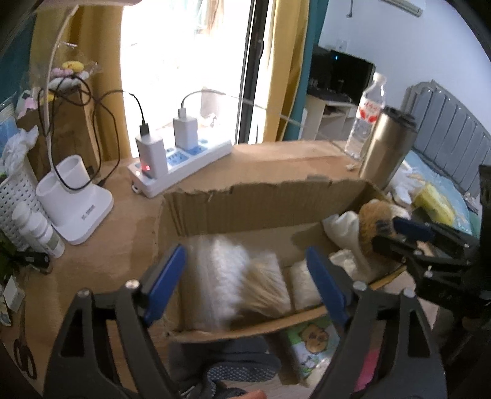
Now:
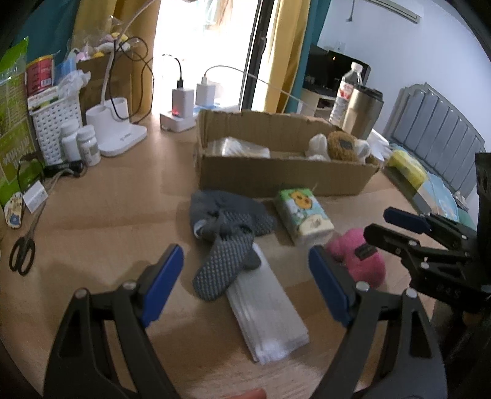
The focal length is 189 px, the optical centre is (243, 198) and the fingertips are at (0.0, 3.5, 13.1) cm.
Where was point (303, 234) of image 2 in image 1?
[309, 386]
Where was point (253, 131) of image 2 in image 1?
[250, 209]
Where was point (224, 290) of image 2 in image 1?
out of view
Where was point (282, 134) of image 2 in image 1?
[293, 206]
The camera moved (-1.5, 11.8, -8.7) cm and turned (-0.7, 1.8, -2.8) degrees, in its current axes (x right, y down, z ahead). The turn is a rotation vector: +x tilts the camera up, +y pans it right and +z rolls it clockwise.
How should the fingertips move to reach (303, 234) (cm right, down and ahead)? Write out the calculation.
In image 1: (309, 386)
Lens distortion: too large to triangulate
Estimated depth ≈ 17.8 cm
Right of the camera ≈ 5.9 cm
Down from the camera ≈ 3.6 cm
Offset = (right, down, depth) − fingertips = (5.9, 3.6, 17.8) − (0.0, 3.5, 13.1) = (5.9, 0.1, 4.7) cm
If I closed now, would that point be between the fingertips? no
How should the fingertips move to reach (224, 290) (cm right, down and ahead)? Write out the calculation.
In image 1: out of view, so can't triangulate
Estimated depth ≈ 13.6 cm
Right of the camera ≈ -1.5 cm
Down from the camera ≈ 7.3 cm
Offset = (right, down, depth) − fingertips = (-1.5, 7.3, 13.6) − (0.0, 3.5, 13.1) = (-1.5, 3.8, 0.5) cm
If I closed now, would that point be between the fingertips? no
